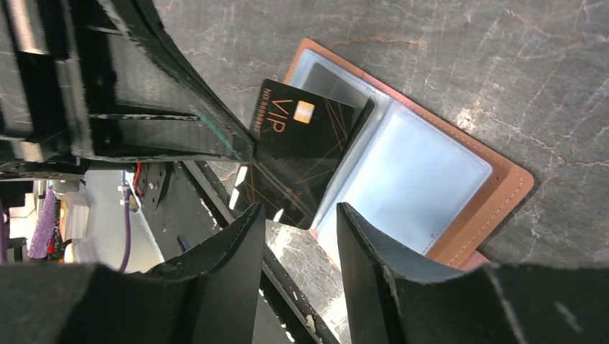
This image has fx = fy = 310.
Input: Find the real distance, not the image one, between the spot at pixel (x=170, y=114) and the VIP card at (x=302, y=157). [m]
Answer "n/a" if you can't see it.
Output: 0.074
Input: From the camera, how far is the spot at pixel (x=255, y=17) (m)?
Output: 0.252
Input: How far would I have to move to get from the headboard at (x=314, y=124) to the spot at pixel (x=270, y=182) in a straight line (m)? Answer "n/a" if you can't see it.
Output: n/a
